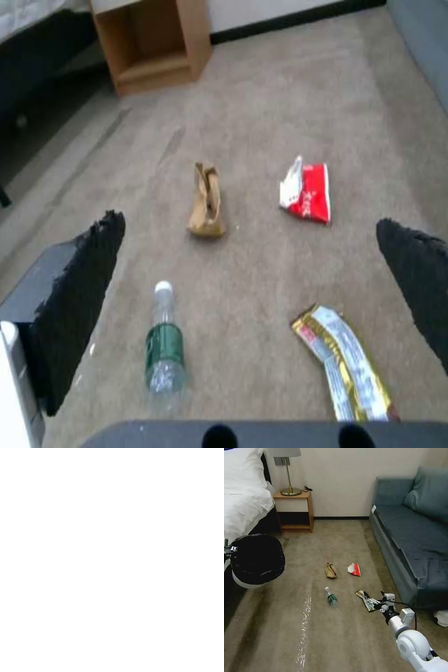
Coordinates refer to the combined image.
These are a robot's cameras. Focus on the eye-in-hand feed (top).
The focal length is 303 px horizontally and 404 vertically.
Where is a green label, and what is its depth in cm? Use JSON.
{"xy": [164, 349], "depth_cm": 43.8}
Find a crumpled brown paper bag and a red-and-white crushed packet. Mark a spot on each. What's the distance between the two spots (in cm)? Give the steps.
Crumpled brown paper bag: at (205, 200), depth ≈ 64.8 cm
Red-and-white crushed packet: at (306, 192), depth ≈ 65.1 cm
Offset in the image plane ≈ 21.7 cm
Depth offset = 65.1 − 64.8 = 0.3 cm
Total distance = √(offset in the image plane² + depth offset²) = √(21.7² + 0.3²) = 21.7 cm
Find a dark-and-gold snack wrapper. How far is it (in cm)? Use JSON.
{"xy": [343, 362], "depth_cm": 39.4}
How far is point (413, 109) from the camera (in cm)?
78.6
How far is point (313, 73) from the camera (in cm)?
107.8
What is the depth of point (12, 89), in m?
1.010
